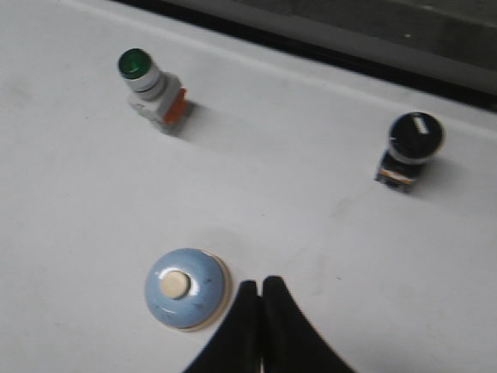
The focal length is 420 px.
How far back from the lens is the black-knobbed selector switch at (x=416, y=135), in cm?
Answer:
28.5
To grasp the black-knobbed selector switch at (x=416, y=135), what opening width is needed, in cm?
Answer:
3.0
